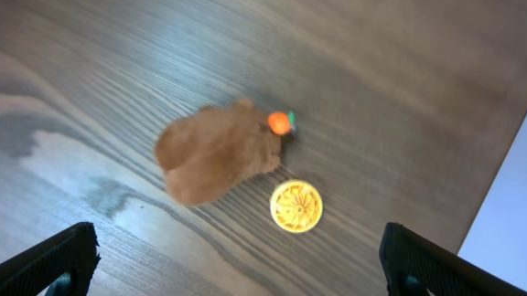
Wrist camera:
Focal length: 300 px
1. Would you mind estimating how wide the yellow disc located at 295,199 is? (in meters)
Side to side, the width of the yellow disc located at 295,199 is about 0.051 meters.
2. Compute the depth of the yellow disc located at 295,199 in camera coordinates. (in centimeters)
Relative to the camera, the yellow disc located at 295,199 sits at a depth of 29.2 centimeters.
